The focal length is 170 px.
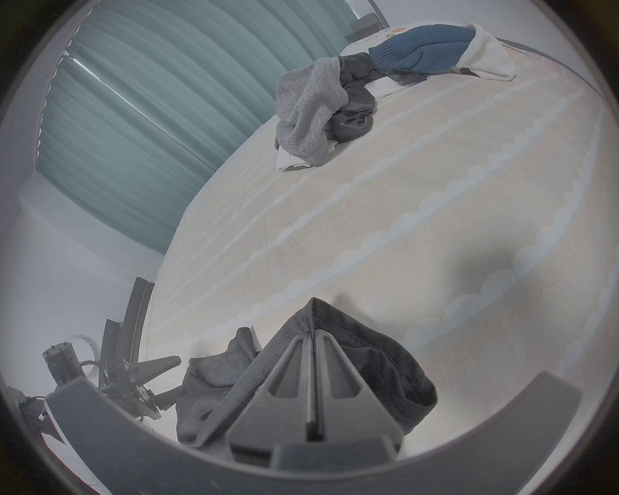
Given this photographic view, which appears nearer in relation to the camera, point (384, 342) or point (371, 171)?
point (384, 342)

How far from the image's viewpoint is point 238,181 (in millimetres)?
467

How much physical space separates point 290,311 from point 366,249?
0.088m

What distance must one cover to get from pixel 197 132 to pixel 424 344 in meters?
1.663

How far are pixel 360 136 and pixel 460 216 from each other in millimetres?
184

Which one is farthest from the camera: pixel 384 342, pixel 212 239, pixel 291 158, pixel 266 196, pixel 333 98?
pixel 212 239

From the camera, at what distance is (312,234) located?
17.7 centimetres

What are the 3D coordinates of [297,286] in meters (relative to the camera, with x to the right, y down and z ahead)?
(-0.012, 0.037, 0.158)

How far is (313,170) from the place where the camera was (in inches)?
9.31

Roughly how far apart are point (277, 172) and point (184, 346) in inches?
15.35

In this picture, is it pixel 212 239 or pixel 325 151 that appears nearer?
pixel 325 151

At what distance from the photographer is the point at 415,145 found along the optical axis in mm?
147

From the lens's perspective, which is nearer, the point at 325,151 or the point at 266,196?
the point at 325,151

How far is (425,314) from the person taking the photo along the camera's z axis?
0.088 metres

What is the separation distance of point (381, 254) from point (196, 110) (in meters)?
1.574

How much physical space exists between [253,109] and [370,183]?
137.5 centimetres

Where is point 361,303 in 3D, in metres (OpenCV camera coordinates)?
(0.038, 0.041, 0.117)

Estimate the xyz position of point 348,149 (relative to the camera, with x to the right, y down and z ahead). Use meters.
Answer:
(0.055, -0.138, 0.211)

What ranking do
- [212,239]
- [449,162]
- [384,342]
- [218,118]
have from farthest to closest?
[218,118]
[212,239]
[449,162]
[384,342]

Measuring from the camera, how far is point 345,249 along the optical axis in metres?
0.145

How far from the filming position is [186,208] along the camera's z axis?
1.153 m

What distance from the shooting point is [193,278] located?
34.5 cm

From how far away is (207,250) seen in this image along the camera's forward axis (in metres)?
0.358
